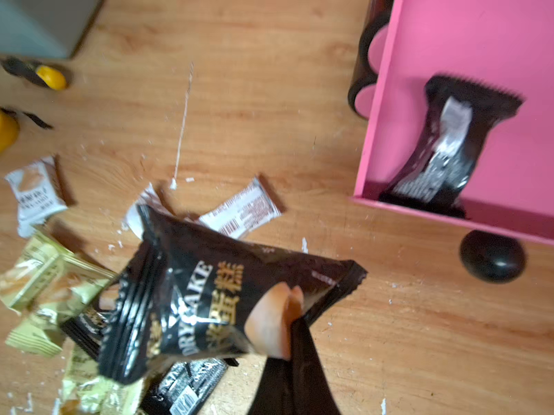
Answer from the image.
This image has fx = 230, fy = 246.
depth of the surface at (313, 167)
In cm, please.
26.9 cm.
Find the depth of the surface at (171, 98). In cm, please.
32.3 cm.
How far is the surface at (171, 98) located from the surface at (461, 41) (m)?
0.321 m.
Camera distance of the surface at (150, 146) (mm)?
305 mm.
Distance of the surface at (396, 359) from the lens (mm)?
207 mm.
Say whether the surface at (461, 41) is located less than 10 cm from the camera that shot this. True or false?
False.
